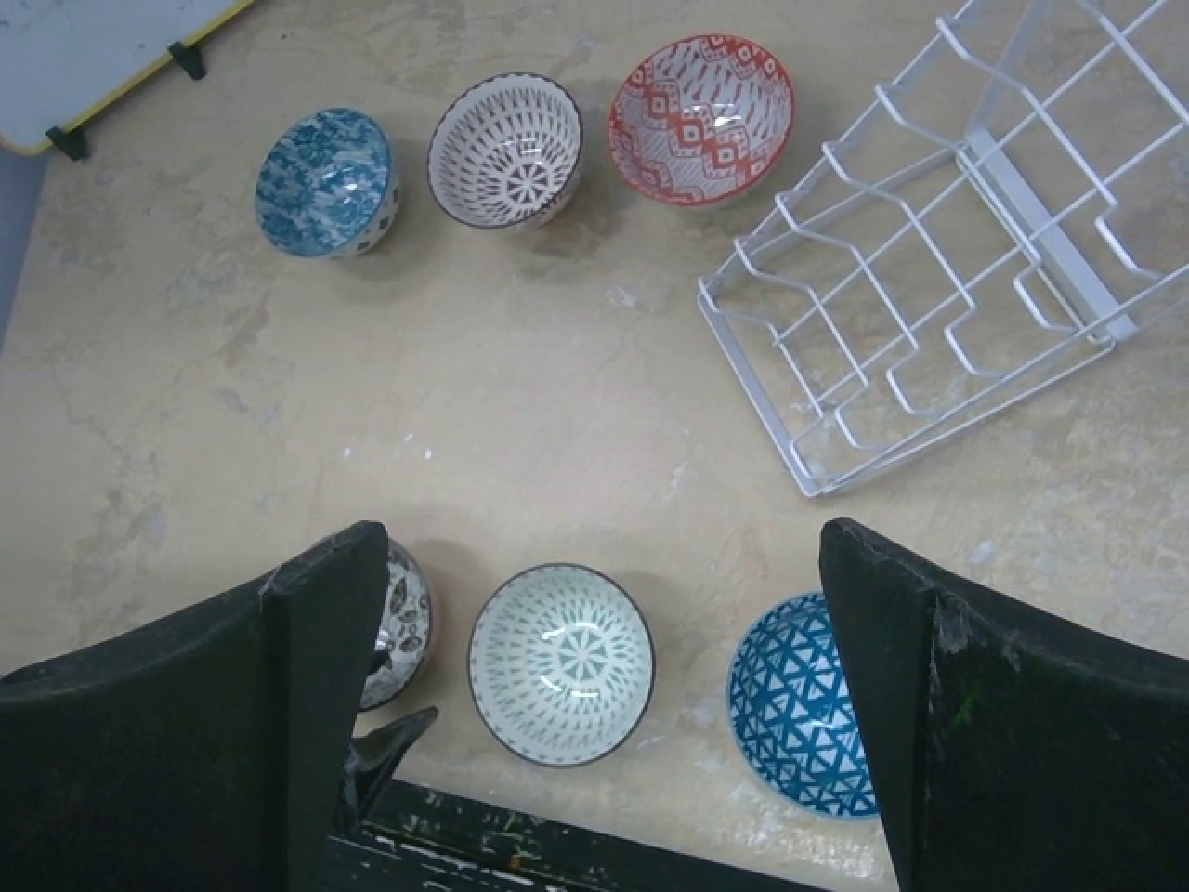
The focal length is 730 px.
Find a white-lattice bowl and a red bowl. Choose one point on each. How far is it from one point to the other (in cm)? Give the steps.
White-lattice bowl: pixel (506, 147), depth ≈ 53.4 cm
Red bowl: pixel (699, 125), depth ≈ 50.5 cm
Offset across the image ≈ 13.8 cm
Depth offset = 53.4 - 50.5 = 2.9 cm
Total distance = sqrt(offset across the image^2 + depth offset^2) = sqrt(13.8^2 + 2.9^2) = 14.1 cm
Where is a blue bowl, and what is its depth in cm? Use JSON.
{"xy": [790, 710], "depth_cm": 42.7}
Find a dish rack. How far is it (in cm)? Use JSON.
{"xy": [989, 233], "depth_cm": 45.1}
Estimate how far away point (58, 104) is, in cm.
66.8
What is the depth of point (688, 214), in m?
0.51
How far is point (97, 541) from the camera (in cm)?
62.0
